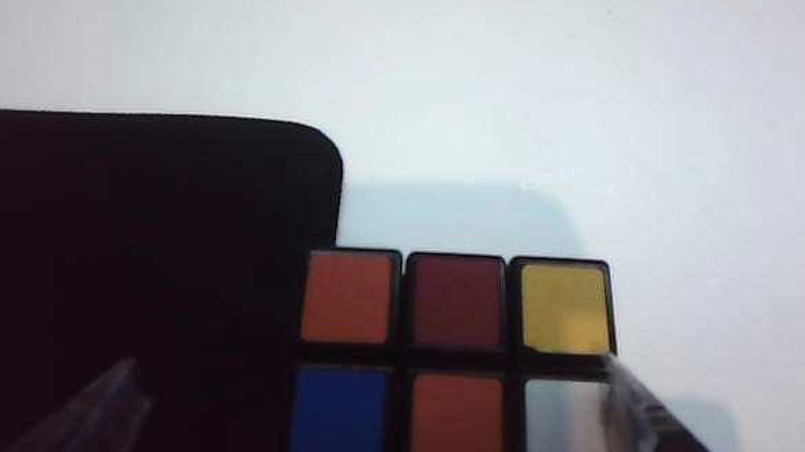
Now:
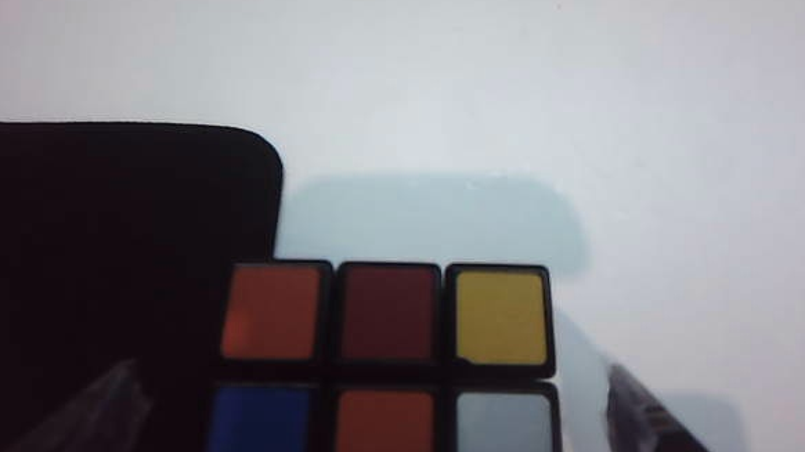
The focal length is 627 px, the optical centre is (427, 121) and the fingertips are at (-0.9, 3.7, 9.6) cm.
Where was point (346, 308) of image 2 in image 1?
[417, 296]
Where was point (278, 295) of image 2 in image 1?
[353, 281]
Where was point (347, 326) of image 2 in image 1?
[419, 313]
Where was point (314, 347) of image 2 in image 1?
[388, 332]
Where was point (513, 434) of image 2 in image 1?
[579, 421]
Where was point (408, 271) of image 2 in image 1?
[475, 262]
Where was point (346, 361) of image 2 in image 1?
[419, 346]
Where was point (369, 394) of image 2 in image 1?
[441, 378]
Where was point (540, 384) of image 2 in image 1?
[603, 374]
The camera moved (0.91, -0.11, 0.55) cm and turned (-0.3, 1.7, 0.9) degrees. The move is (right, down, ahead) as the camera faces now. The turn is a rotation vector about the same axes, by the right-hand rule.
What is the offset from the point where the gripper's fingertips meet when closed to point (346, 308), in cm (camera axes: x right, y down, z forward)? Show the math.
Match in image 1: (417, 296)
Lens distortion: small
Without the rotation = (417, 296) rotated by (0.3, -1.7, -0.9) degrees = (401, 293)
Parallax in x = 401 - 346 = 55 px
Pixels from centre = 401 - 427 = -26 px
Depth = (focal length * move right - pixels from centre * move ahead) / parallax = (627 * 0.91 - (-26) * 0.55) / 55 = (570.57 - (-14.3)) / 55 = 584.87 / 55 = 10.6 cm
Right of the camera = (x - centre x) * depth / focal length = (346 - 427) * 10.6 / 627 = -1.4 cm
Down from the camera = (y - centre y) * depth / focal length = (308 - 121) * 10.6 / 627 = 3.2 cm
Offset = (right, down, depth) - fingertips = (-1.4, 3.2, 10.6) - (-0.9, 3.7, 9.6) = (-0.5, -0.5, 1.0) cm
Between the fingers? maybe
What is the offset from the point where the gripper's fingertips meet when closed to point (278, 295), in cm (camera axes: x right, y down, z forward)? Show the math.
Match in image 1: (353, 281)
Lens distortion: small
Without the rotation = (353, 281) rotated by (0.3, -1.7, -0.9) degrees = (337, 279)
Parallax in x = 337 - 278 = 59 px
Pixels from centre = 337 - 427 = -90 px
Depth = (focal length * move right - pixels from centre * move ahead) / parallax = (627 * 0.91 - (-90) * 0.55) / 59 = (570.57 - (-49.5)) / 59 = 620.07 / 59 = 10.5 cm
Right of the camera = (x - centre x) * depth / focal length = (278 - 427) * 10.5 / 627 = -2.5 cm
Down from the camera = (y - centre y) * depth / focal length = (295 - 121) * 10.5 / 627 = 2.9 cm
Offset = (right, down, depth) - fingertips = (-2.5, 2.9, 10.5) - (-0.9, 3.7, 9.6) = (-1.6, -0.8, 0.9) cm
Between the fingers? maybe
